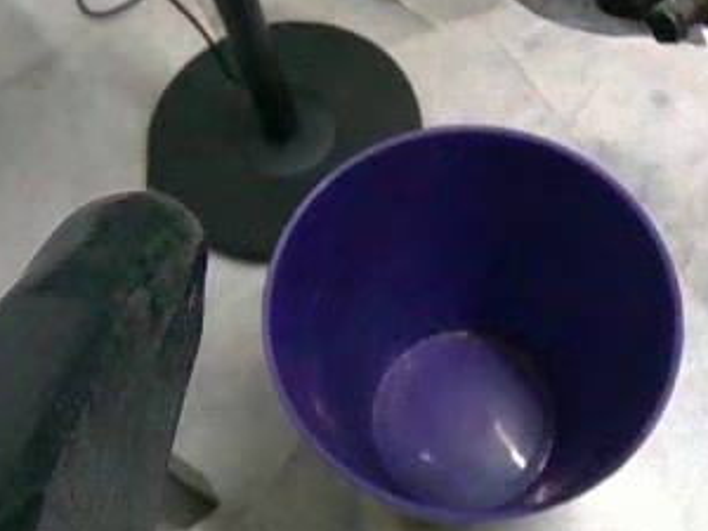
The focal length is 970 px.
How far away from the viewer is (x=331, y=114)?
0.978m

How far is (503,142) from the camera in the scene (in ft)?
2.154

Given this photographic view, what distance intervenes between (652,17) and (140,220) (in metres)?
0.293

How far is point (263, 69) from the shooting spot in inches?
34.10

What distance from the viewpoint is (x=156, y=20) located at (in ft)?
3.502

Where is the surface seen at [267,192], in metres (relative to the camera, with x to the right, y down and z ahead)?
(-0.083, -0.072, 0.953)

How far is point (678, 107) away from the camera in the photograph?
3.221 ft

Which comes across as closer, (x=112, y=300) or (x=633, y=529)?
(x=112, y=300)

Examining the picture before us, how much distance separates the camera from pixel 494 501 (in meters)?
0.833

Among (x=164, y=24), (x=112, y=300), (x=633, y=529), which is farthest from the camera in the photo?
(x=164, y=24)

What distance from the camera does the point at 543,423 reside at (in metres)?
0.851

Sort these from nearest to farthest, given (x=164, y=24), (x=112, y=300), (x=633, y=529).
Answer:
1. (x=112, y=300)
2. (x=633, y=529)
3. (x=164, y=24)

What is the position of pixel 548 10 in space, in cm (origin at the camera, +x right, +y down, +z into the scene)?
(7.8, -10.1, 37.2)

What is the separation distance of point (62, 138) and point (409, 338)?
0.431 metres

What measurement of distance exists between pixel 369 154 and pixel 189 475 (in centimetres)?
33.8

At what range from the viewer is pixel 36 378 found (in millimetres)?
68

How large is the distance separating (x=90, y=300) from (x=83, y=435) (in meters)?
0.013

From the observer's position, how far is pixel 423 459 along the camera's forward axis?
85.6 centimetres

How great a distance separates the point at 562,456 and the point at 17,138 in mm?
643

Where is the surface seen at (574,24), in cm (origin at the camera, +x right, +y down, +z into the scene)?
(8.8, -9.6, 37.4)

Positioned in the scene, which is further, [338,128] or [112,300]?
[338,128]

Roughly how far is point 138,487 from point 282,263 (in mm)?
550
